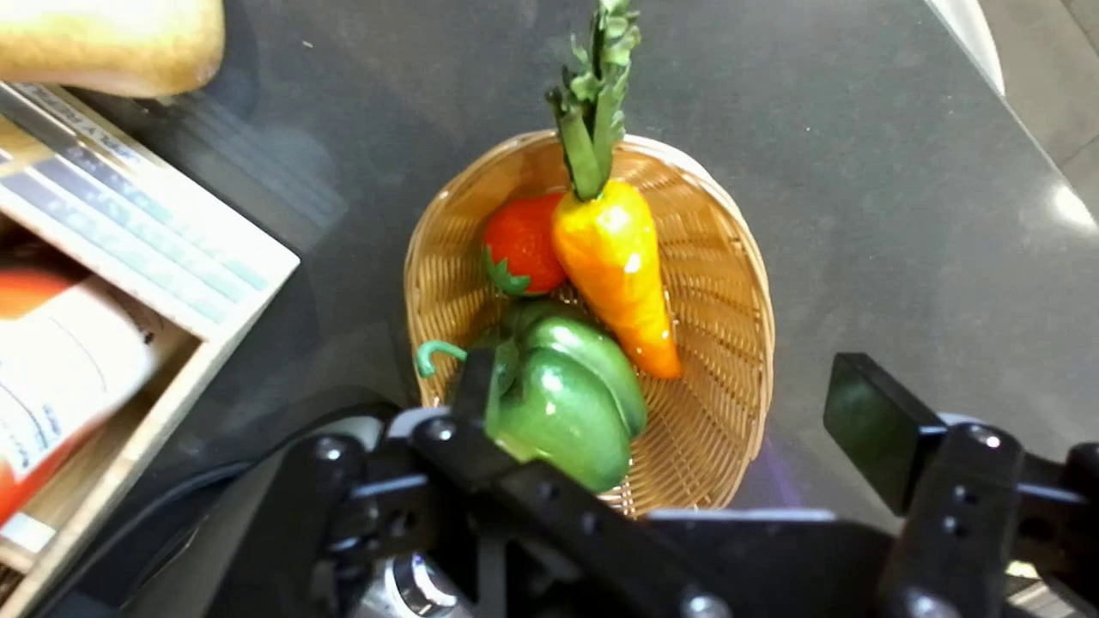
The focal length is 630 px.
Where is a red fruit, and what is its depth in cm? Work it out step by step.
Pixel: (524, 245)
Opposite edges: (522, 198), (525, 294)
Span in pixels = sqrt((525 - 522)^2 + (294 - 198)^2) = 96 px
True span ≈ 4.2 cm
Distance = focal length * true span / span in pixels = 630 * 4.2 / 96 = 27.6 cm
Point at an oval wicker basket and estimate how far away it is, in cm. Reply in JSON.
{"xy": [749, 258], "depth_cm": 26.2}
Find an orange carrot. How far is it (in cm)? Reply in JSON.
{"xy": [620, 269], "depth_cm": 24.7}
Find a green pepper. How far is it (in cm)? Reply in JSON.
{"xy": [567, 395], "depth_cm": 26.4}
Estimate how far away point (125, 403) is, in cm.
28.3
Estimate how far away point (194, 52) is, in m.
0.242
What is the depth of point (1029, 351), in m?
0.349
